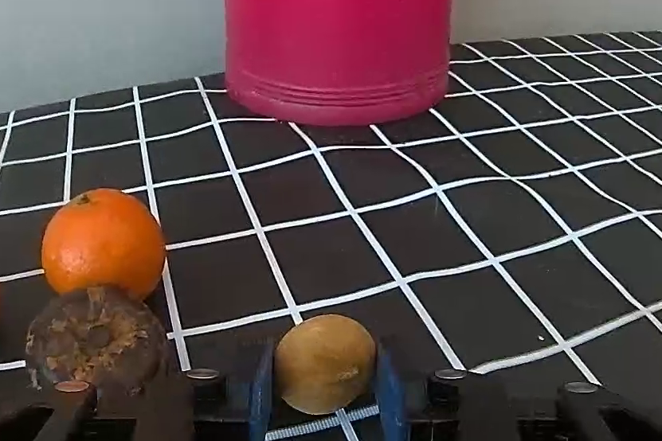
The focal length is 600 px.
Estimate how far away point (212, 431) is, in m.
0.094
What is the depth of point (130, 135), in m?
0.296
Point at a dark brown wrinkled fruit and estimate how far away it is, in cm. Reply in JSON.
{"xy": [97, 336], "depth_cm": 14.9}
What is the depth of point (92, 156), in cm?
27.9
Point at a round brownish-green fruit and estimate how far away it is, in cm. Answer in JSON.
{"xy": [323, 360], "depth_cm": 12.7}
